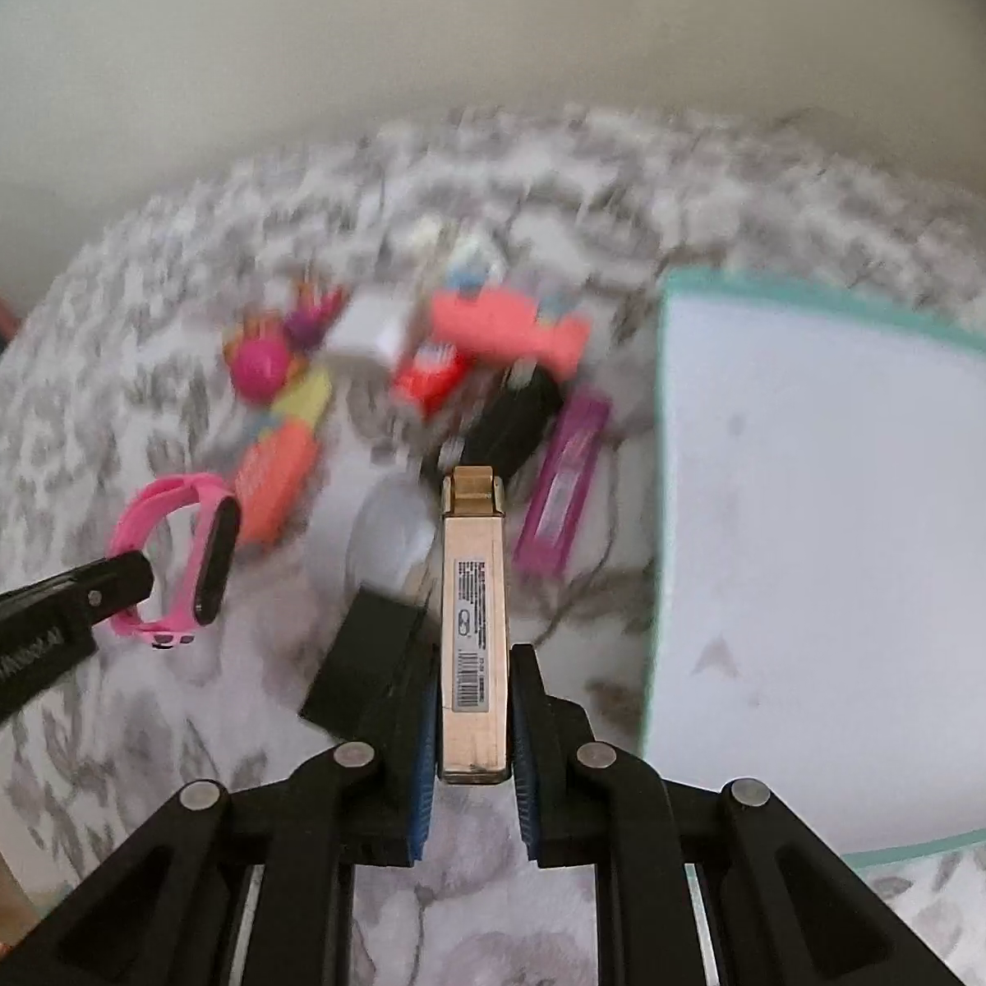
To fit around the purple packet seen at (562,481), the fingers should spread 2.0 cm.
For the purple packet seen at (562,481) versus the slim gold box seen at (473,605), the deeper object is the purple packet.
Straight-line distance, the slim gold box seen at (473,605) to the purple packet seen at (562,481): 9.0 cm.
